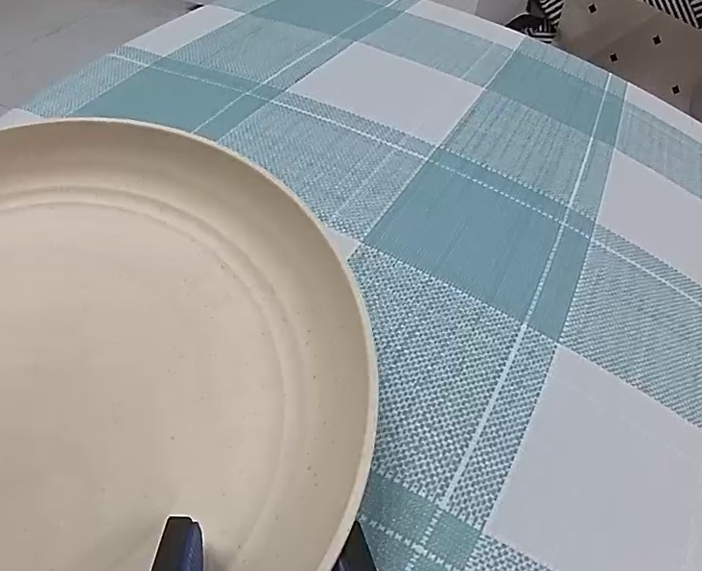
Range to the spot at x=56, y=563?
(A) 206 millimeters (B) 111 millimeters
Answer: B
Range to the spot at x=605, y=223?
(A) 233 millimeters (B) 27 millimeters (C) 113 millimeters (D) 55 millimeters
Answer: A
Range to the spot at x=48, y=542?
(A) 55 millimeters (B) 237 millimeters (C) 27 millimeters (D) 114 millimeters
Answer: D
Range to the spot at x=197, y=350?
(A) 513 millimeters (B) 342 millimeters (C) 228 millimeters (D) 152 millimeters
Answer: D
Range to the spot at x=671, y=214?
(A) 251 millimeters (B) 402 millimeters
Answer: A
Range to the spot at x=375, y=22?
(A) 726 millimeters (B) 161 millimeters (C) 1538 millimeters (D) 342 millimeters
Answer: D
